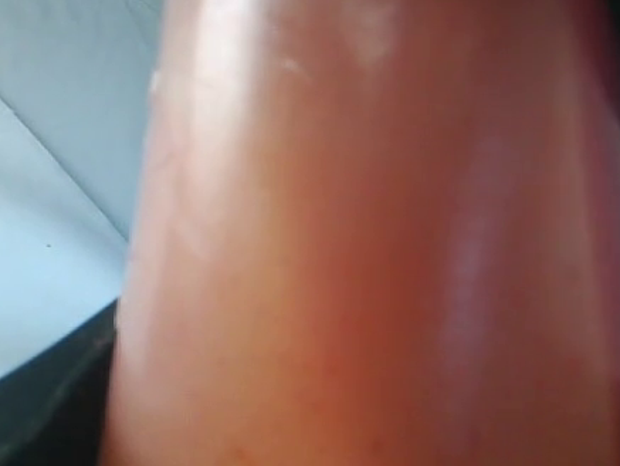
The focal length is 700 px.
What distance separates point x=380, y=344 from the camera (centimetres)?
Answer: 7
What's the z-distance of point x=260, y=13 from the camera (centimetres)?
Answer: 7
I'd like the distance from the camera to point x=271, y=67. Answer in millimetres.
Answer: 73
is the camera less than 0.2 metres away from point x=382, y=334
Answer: Yes.
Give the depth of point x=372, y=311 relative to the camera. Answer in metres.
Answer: 0.07
